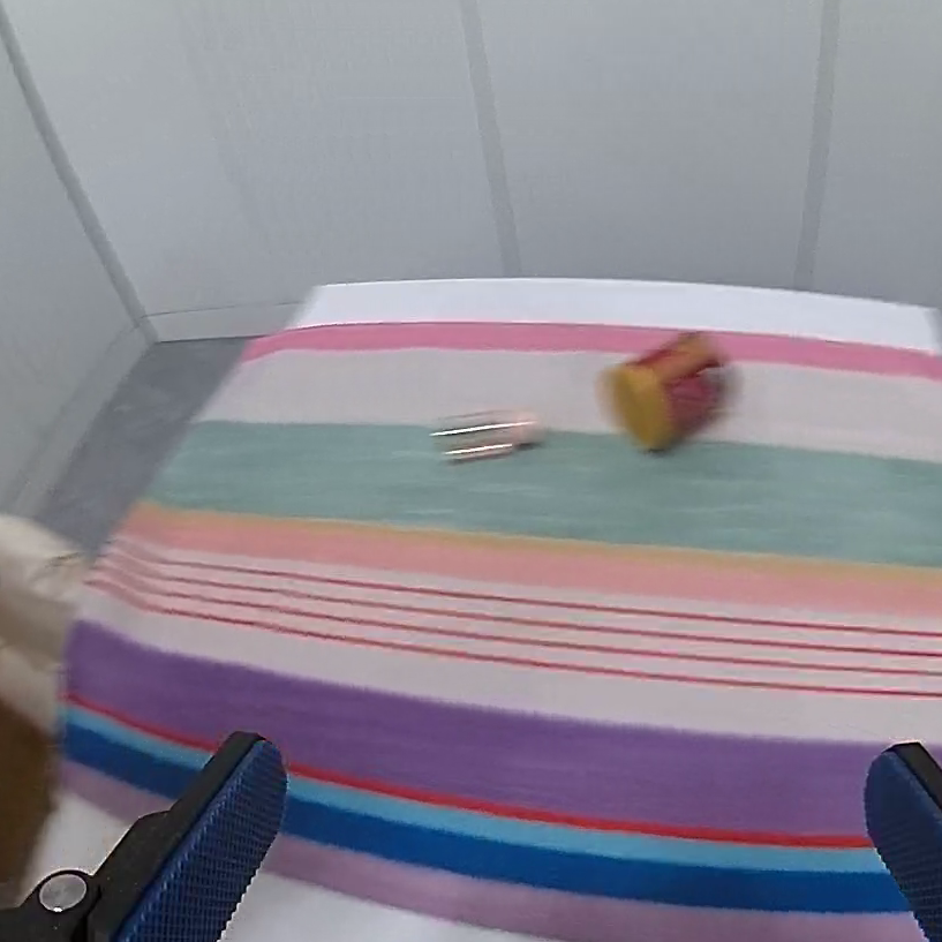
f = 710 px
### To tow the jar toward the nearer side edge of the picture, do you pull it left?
No

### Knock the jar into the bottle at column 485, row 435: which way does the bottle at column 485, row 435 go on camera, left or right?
Left

